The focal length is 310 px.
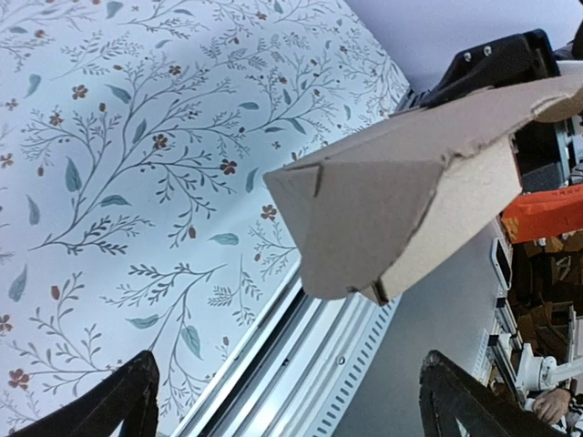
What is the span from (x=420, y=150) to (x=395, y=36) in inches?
26.13

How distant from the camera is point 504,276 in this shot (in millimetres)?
694

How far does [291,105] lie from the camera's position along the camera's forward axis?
14.79 inches

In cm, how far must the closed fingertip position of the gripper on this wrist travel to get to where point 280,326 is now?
22.2

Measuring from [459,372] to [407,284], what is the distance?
0.048 meters

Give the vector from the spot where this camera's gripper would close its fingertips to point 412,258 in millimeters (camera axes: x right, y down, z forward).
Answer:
(49, -35, 23)

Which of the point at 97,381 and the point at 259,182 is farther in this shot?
the point at 259,182

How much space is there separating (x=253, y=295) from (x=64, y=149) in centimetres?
22.3

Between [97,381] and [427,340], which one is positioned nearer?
[97,381]

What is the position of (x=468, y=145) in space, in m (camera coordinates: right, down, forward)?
(0.036, -0.014, 0.054)

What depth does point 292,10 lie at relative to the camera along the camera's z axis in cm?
42.9

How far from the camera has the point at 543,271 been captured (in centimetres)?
195.5

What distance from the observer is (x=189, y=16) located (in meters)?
0.316

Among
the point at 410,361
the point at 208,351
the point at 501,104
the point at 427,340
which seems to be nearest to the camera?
the point at 501,104

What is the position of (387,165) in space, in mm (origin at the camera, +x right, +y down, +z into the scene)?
(23, -11, 68)

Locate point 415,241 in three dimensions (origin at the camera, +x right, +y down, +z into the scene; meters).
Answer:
(0.050, 0.011, 0.115)

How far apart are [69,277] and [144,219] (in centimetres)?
8.2

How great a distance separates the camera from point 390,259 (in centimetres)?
6.2

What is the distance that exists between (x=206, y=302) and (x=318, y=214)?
20.2cm

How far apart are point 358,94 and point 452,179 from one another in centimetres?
39.6

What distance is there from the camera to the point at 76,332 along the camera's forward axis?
0.641ft

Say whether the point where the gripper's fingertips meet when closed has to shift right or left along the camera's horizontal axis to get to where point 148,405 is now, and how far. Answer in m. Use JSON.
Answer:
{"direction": "left", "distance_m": 0.047}

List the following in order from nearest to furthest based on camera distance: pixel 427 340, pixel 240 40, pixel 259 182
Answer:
pixel 259 182
pixel 240 40
pixel 427 340

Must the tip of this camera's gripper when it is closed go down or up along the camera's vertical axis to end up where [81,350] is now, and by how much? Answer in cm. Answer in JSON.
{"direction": "down", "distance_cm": 5.6}

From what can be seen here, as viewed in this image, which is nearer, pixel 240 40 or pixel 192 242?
pixel 192 242

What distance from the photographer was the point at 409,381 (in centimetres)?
39.9

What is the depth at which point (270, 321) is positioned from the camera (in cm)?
29.9
